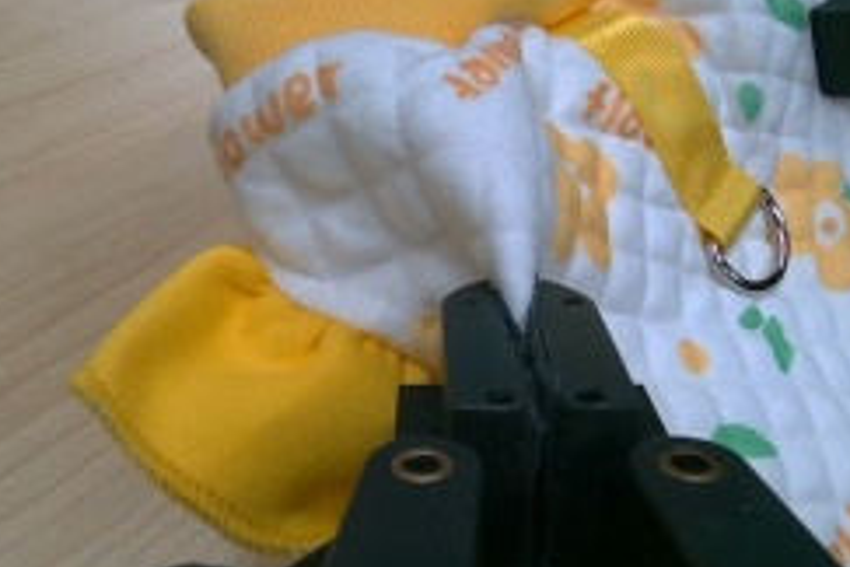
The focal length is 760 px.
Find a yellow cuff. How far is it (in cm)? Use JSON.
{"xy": [239, 390], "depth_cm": 11.6}
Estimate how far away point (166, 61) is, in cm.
26.6
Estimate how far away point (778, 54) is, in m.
0.162
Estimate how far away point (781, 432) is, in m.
0.126
